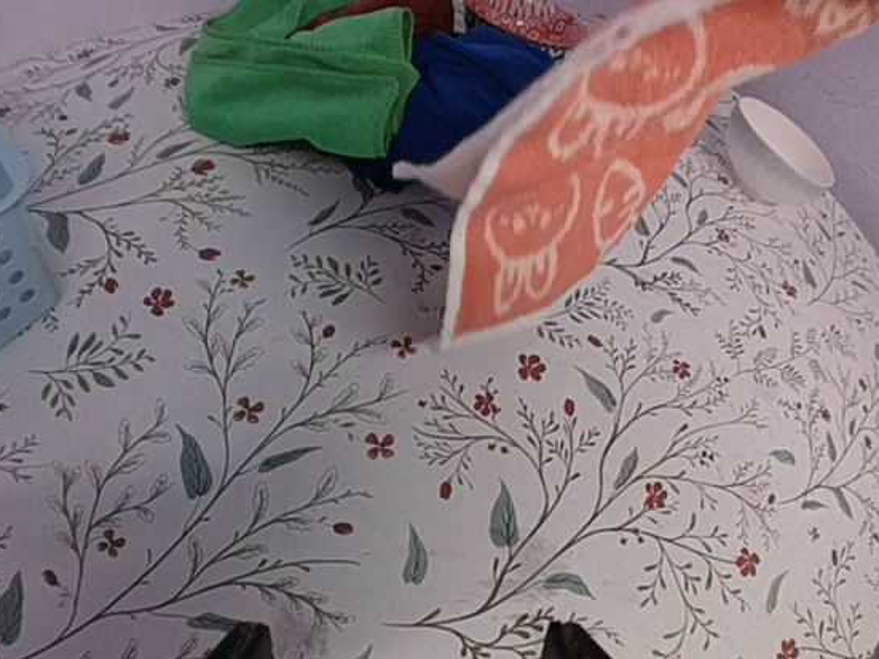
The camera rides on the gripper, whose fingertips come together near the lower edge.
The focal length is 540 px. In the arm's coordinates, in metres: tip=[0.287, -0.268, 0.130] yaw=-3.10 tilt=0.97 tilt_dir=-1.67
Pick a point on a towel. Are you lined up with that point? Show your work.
Towel: at (327, 86)
Spot straight below the gripper: (346, 651)
Error right in the picture ≈ -0.034 m
Error up in the picture ≈ 0.264 m
Picture right, in the arm's axes = (cos(yaw), sin(yaw)) = (cos(-3.10), sin(-3.10)) = (-0.999, -0.042)
Picture up, in the arm's axes = (-sin(yaw), cos(yaw)) = (0.042, -0.999)
Move = error right × picture right + error up × picture up = -0.034 × (-0.999, -0.042) + 0.264 × (0.042, -0.999) = (0.045, -0.262) m
Goal = tip + move = (0.287, -0.268) + (0.045, -0.262) = (0.332, -0.530) m
Distance to move = √(0.045² + (-0.262)²) = 0.266 m
Lined up (within 0.02 m)? 0.266 ≥ 0.02, so no
